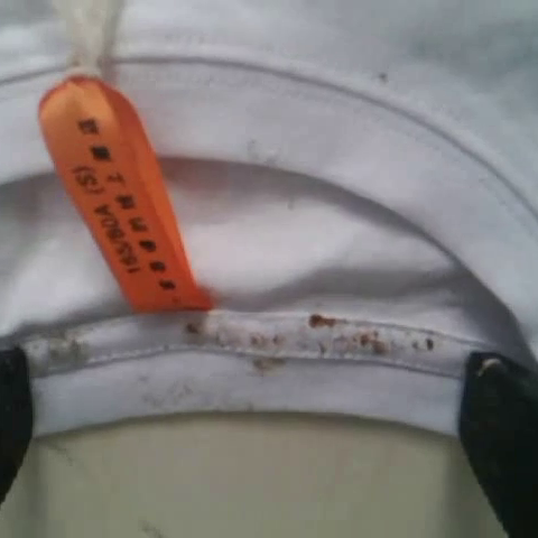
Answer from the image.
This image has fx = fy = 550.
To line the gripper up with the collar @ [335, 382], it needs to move 1.8 centimetres to the right.
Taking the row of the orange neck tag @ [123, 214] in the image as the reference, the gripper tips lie below it.
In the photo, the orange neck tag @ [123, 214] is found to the left of the gripper.
